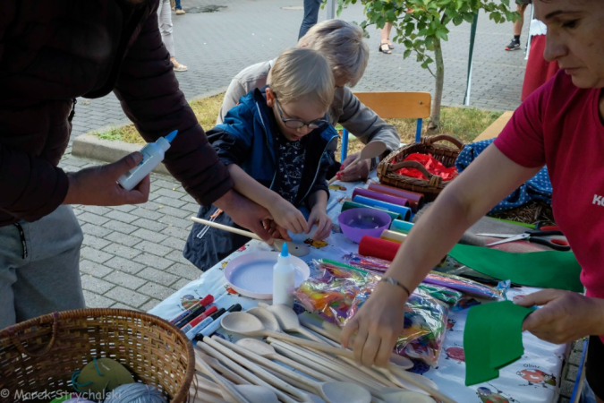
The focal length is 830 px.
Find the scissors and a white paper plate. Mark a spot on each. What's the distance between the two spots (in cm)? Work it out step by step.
Scissors: at (534, 237), depth ≈ 204.8 cm
White paper plate: at (259, 273), depth ≈ 187.0 cm
Gap in the image plane ≈ 66.9 cm
Depth gap = 204.8 − 187.0 = 17.8 cm
Total distance = √(gap in the image plane² + depth gap²) = √(66.9² + 17.8²) = 69.2 cm
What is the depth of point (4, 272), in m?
1.780
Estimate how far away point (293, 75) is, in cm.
206.9
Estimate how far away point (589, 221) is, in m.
1.570
